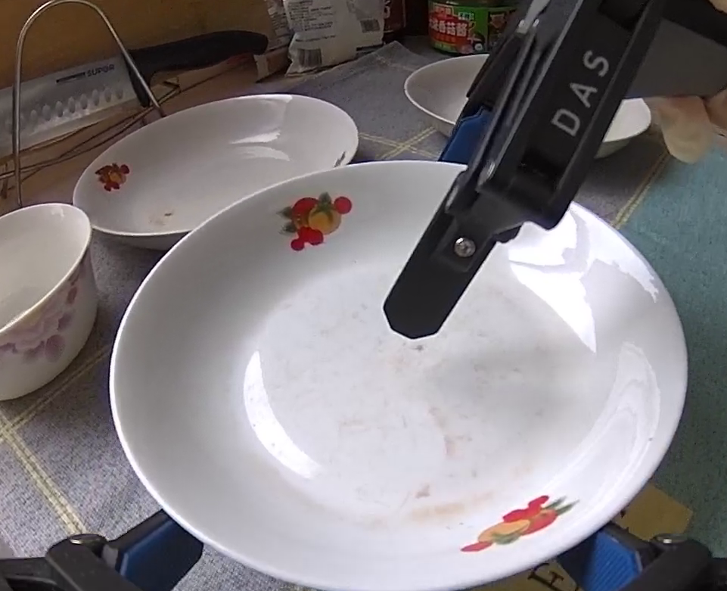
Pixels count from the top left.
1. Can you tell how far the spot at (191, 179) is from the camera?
36.6 cm.
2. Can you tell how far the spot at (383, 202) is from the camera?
21.9 cm.
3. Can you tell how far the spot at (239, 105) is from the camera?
39.8 cm.
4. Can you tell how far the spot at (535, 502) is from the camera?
13.6 cm.
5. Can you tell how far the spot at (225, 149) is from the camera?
39.1 cm.
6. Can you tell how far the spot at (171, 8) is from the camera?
40.4 cm.
